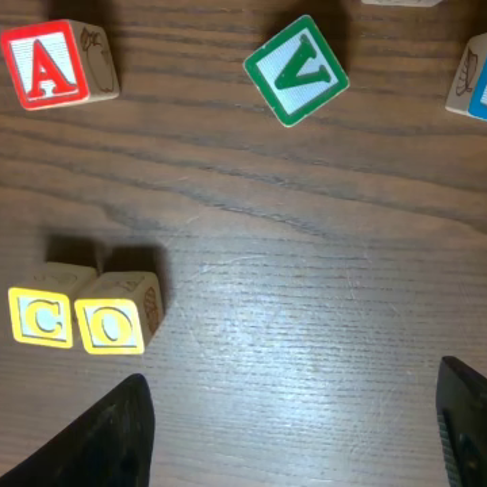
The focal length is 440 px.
Q1. Is the yellow-edged block at pixel x=43, y=295 beyond where the jaws end up after a 160 millimeters advance along their pointing direction? (Y/N)
A1. N.

Q2. How much do the fingers need to go left or right to get in line with the yellow-edged block at pixel x=43, y=295? [millimetres] Roughly is fine.
A2. 110 left

